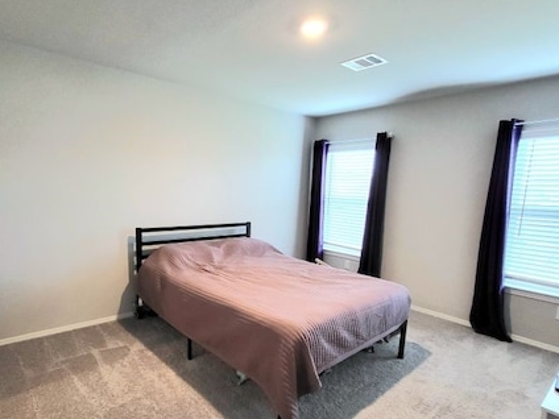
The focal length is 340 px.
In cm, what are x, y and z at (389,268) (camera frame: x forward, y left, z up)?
(432, -132, -75)

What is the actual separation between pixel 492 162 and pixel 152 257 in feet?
11.2

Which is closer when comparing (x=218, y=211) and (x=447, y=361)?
(x=447, y=361)

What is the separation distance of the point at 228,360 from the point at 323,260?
3118 mm

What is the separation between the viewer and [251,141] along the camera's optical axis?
14.1 ft

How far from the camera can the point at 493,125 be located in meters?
3.63

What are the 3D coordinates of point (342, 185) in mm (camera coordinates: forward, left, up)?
(4870, -818, 306)

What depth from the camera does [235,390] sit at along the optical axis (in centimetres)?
215

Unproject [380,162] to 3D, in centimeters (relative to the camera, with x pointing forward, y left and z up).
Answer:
(430, -116, 53)

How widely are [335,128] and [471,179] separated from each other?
186 cm

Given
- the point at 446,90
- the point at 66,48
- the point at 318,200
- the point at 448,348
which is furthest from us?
the point at 318,200

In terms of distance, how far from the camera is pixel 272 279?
112 inches

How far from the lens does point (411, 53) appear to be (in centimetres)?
277

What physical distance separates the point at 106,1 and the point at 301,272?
2443 mm

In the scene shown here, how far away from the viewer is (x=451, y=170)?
388 cm

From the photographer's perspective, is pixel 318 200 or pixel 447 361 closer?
pixel 447 361

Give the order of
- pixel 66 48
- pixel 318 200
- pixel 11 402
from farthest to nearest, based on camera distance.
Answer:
1. pixel 318 200
2. pixel 66 48
3. pixel 11 402

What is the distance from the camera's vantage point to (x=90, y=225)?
2912mm

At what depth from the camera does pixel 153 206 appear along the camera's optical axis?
11.1 feet

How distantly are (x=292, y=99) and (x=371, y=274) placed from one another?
232 cm

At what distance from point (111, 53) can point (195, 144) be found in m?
1.22

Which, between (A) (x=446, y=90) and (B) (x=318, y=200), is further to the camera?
(B) (x=318, y=200)

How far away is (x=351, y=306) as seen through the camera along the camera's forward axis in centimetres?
229
